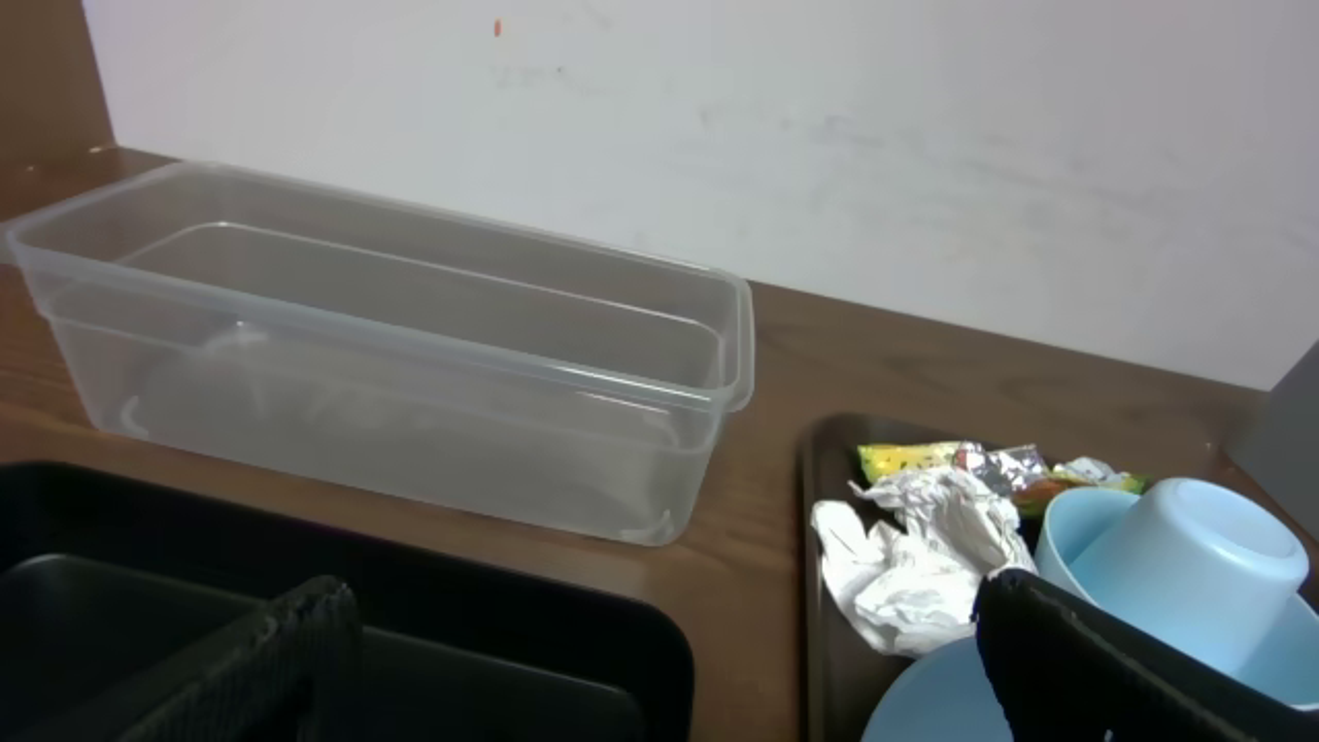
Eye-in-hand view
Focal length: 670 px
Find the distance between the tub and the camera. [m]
Depth: 0.262 meters.
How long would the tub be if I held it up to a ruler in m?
About 0.293 meters, I think.
